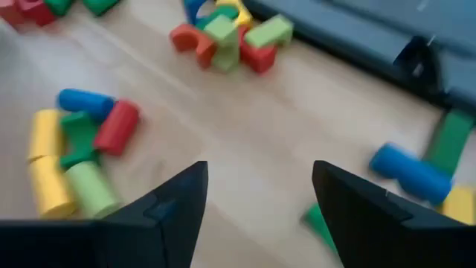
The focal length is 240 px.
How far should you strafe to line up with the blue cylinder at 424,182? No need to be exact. 160 millimeters to the right
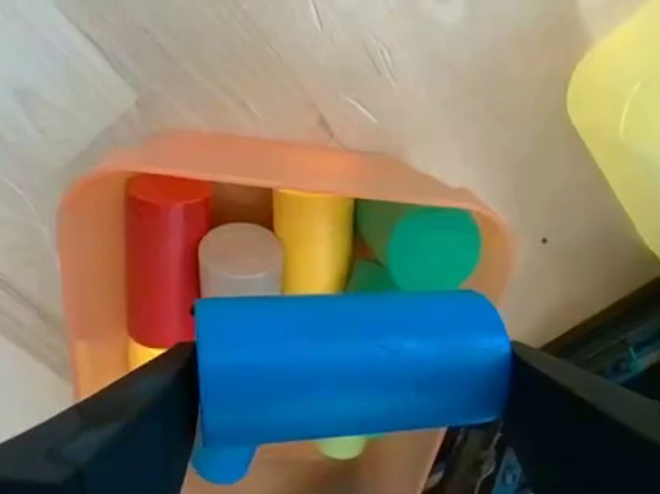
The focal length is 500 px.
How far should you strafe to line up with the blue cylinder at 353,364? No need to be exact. 2 millimeters to the left
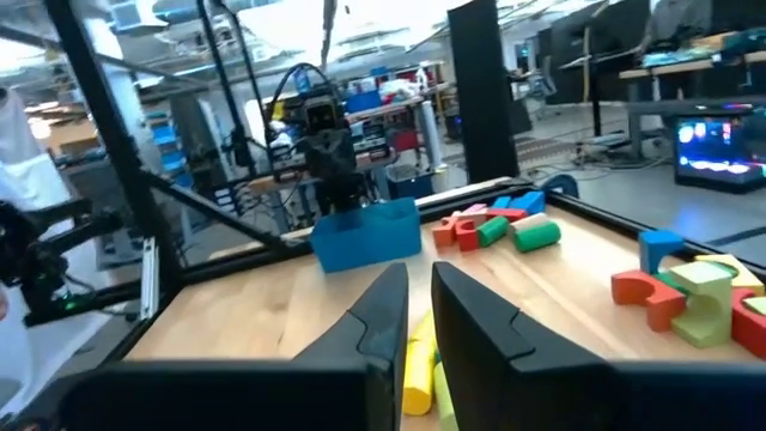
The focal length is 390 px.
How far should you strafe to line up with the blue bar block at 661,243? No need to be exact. 261 millimeters to the right
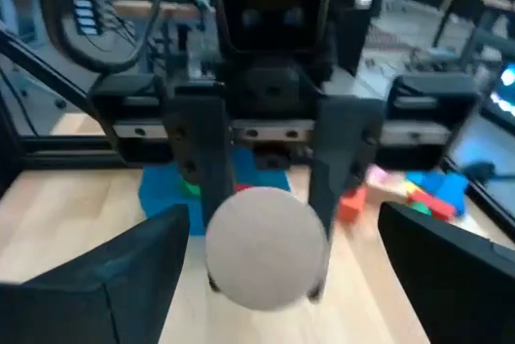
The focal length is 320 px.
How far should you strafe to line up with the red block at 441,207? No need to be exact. 260 millimeters to the right
